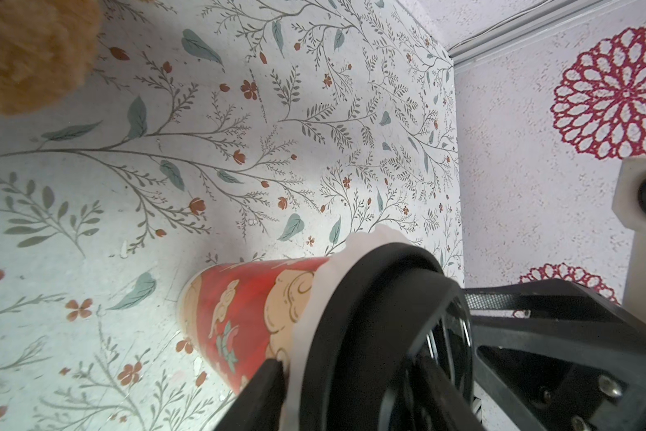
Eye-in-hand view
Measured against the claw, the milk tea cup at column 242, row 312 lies left.
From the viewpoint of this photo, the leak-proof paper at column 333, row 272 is 96 mm away.
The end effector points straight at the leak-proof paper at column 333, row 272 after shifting 7 mm to the left and 28 mm up.
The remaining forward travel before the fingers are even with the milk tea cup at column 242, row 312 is 30 mm.
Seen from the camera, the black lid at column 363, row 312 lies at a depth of 88 mm.
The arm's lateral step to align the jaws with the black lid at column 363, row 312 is 3 mm to the right.
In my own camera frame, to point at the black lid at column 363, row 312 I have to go up.
